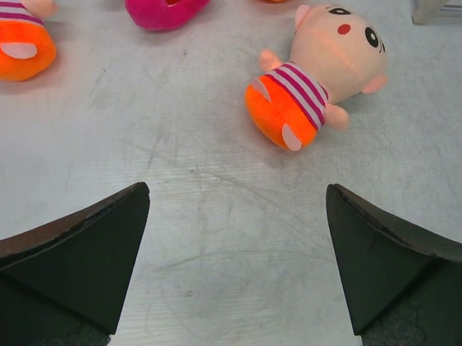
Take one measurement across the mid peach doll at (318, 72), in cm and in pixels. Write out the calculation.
Physical size ≈ 15.5 cm
Edge pixels: (265, 134), (365, 19)
Size in pixels = √((365 - 265)² + (134 - 19)²) = 152 px
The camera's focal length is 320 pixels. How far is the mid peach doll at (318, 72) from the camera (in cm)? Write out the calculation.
Depth = focal length × physical size / size in pixels = 320 × 15.5 / 152 = 32.6 cm
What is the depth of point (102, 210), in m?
0.105
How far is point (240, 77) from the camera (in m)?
0.395
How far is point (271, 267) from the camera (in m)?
0.352
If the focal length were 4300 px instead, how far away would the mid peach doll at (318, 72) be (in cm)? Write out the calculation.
Depth = focal length × physical size / size in pixels = 4300 × 15.5 / 152 = 438.5 cm
